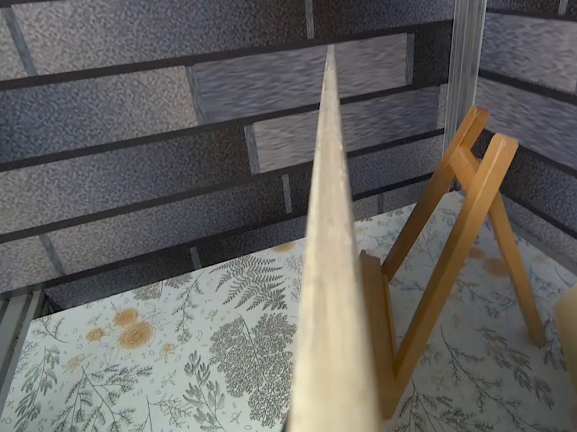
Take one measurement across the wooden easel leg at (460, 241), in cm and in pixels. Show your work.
Real span ≈ 23.1 cm
Endpoints: (394, 381), (509, 138)
Apparent span = sqrt((509 - 394)^2 + (381 - 138)^2) = 269 px
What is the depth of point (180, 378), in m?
0.432
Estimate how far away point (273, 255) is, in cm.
60.8
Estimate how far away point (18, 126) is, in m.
0.480
